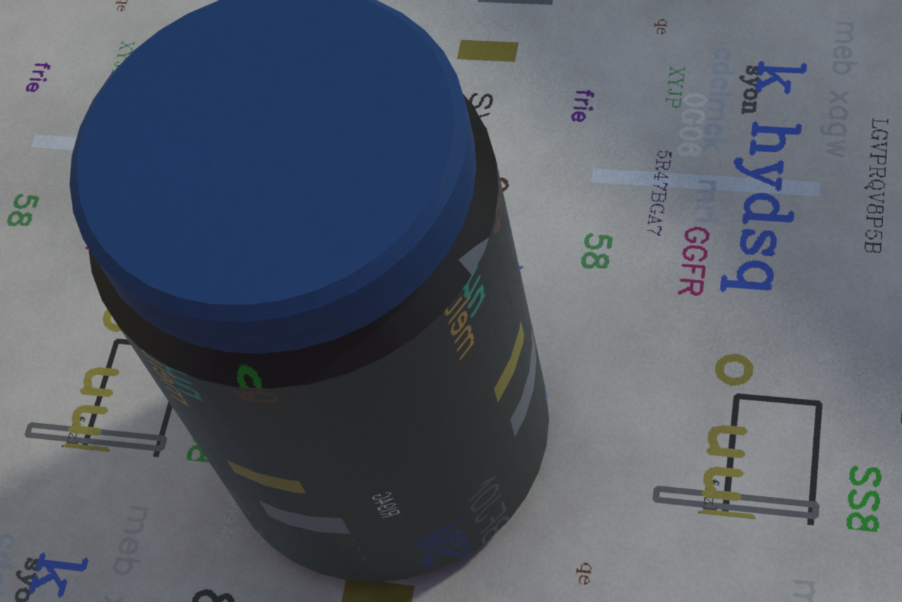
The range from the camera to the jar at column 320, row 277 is 26cm.
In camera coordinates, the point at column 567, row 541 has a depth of 36cm.
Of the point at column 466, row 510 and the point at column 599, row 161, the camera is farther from the point at column 599, row 161.
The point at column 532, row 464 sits 36cm from the camera.
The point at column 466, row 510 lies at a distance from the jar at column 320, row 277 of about 9cm.
